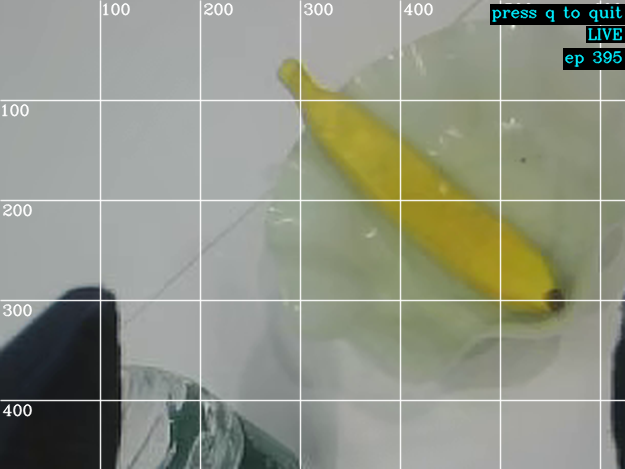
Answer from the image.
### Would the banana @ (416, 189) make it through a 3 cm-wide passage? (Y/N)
N.

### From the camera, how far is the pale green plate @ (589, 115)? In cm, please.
54.7 cm.

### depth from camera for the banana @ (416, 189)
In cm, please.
55.8 cm.

